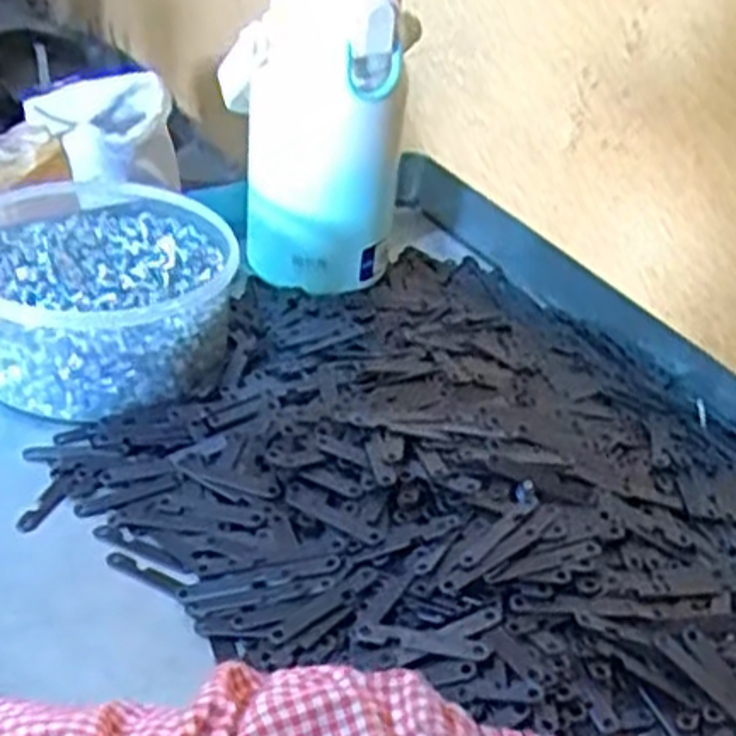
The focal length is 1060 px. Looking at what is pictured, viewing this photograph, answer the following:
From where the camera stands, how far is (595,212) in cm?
165.1

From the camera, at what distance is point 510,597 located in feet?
1.39

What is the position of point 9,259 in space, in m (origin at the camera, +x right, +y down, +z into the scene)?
(-0.189, -0.056, 0.562)

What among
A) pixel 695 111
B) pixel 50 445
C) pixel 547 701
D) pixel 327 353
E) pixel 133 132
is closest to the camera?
pixel 547 701

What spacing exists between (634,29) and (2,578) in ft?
4.29

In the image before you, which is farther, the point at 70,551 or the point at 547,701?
the point at 70,551

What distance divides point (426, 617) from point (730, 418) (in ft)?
0.79

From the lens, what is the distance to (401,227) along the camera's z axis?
0.77 meters

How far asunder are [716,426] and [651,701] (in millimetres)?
201

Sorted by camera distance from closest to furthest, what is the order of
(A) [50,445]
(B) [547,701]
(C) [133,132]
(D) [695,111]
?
(B) [547,701] < (A) [50,445] < (D) [695,111] < (C) [133,132]

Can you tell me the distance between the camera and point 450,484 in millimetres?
466

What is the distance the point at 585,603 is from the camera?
0.43m

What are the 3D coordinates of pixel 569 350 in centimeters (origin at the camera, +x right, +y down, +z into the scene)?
(11.7, -1.0, 61.8)

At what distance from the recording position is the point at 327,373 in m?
0.56

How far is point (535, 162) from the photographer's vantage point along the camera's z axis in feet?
5.83

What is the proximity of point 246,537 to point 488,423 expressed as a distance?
129 mm

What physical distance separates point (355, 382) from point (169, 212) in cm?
16.4

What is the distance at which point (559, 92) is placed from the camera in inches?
67.67

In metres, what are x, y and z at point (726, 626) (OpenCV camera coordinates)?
(0.152, 0.109, 0.441)

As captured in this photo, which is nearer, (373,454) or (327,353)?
(373,454)

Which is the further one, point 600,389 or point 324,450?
point 600,389

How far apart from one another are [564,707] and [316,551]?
0.12 m

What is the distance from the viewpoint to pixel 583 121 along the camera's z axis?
167.3 cm
